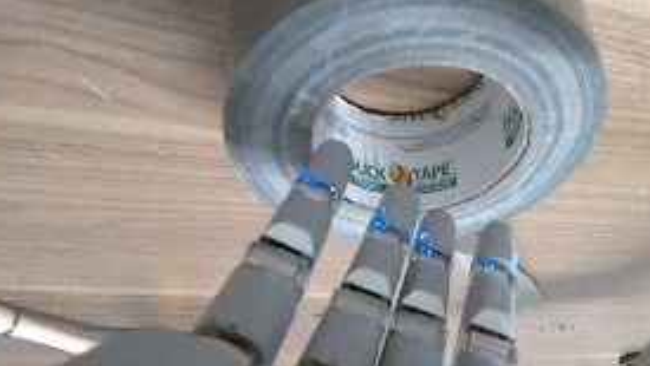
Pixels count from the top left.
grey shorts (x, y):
no grey shorts in this image
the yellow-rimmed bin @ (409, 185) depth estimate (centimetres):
no yellow-rimmed bin in this image
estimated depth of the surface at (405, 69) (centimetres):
22.9
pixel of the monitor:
monitor not found
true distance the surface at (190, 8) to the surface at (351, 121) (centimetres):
7.0
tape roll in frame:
true
